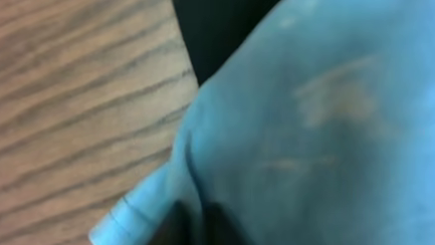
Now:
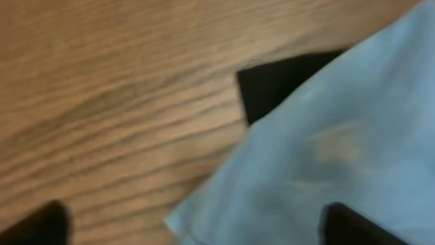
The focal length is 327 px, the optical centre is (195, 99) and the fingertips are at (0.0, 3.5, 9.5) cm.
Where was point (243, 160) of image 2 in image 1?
[193, 136]
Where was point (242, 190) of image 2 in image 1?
[197, 179]
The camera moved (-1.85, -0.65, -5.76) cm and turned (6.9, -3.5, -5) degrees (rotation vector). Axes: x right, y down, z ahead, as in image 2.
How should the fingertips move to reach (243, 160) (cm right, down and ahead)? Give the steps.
Same point in image 1: (193, 136)
Lens distortion: small
With the camera's turn undone = (193, 136) rotated by (-6.9, 3.5, 5) degrees = (208, 177)
Shift in x = 208 − 243 = -35 px
Pixels from centre = 208 − 195 = 13 px
Depth = (focal length × move right − pixels from centre × move ahead) / shift = (327 × (-1.85) − 13 × (-5.76)) / (-35) = (-604.95 − (-74.88)) / (-35) = -530.07 / (-35) = 15.1 cm
Right of the camera = (x − centre x) × depth / focal length = (243 − 195) × 15.1 / 327 = 2.2 cm
Down from the camera = (y − centre y) × depth / focal length = (160 − 99) × 15.1 / 327 = 2.8 cm
Offset = (right, down, depth) − fingertips = (2.2, 2.8, 15.1) − (0.0, 3.5, 9.5) = (2.2, -0.7, 5.6) cm
Would the fingertips close on that exact spot? no
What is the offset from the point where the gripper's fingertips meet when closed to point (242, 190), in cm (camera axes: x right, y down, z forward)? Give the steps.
Same point in image 1: (197, 179)
Lens distortion: small
With the camera's turn undone = (197, 179) rotated by (-6.9, 3.5, 5) degrees = (208, 223)
Shift in x = 208 − 242 = -34 px
Pixels from centre = 208 − 195 = 13 px
Depth = (focal length × move right − pixels from centre × move ahead) / shift = (327 × (-1.85) − 13 × (-5.76)) / (-34) = (-604.95 − (-74.88)) / (-34) = -530.07 / (-34) = 15.6 cm
Right of the camera = (x − centre x) × depth / focal length = (242 − 195) × 15.6 / 327 = 2.2 cm
Down from the camera = (y − centre y) × depth / focal length = (190 − 99) × 15.6 / 327 = 4.3 cm
Offset = (right, down, depth) − fingertips = (2.2, 4.3, 15.6) − (0.0, 3.5, 9.5) = (2.2, 0.8, 6.1) cm
Would the fingertips close on that exact spot? no
